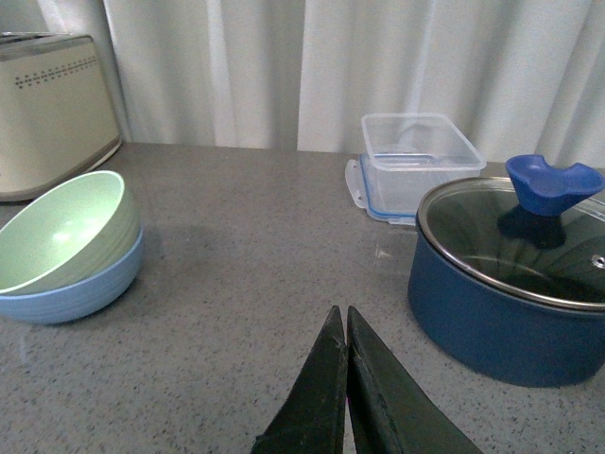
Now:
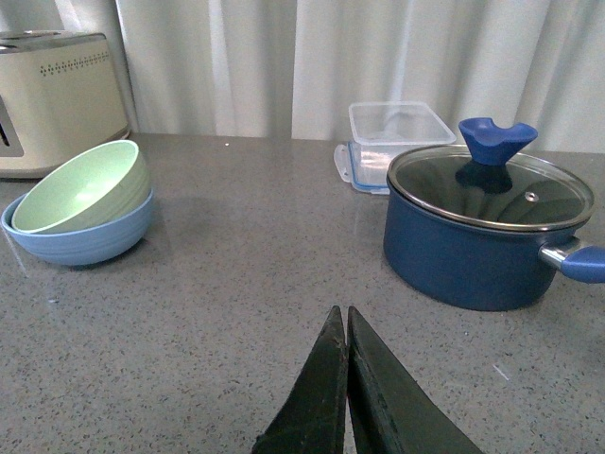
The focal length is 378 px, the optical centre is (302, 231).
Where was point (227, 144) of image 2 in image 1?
[227, 157]
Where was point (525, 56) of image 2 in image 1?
[557, 64]
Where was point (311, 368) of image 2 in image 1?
on the gripper
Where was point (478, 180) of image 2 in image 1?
[526, 231]
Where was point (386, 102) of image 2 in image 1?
[402, 114]
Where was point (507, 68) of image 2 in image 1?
[537, 77]
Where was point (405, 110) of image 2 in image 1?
[422, 121]
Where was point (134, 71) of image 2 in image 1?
[126, 76]
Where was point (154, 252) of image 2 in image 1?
[145, 300]
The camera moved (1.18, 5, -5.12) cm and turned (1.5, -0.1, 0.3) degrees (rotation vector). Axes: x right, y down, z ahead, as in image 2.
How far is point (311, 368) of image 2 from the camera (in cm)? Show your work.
Match in image 1: it moves with the camera, so can't triangulate
Depth by eye ≈ 7.5 cm
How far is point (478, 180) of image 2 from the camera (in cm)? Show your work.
Match in image 1: (526, 231)
Lens distortion: small
Without the rotation = (526, 231) rotated by (-1.5, 0.1, -0.3) degrees = (527, 240)
Shift in y = 240 − 180 = 60 px
Pixels from centre = 240 − 231 = 9 px
Depth = (focal length × move down − pixels from centre × move ahead) ÷ shift = (378 × 5 − 9 × (-5.12)) ÷ 60 = (1890 − (-46.08)) ÷ 60 = 1936.08 ÷ 60 = 32.3 cm
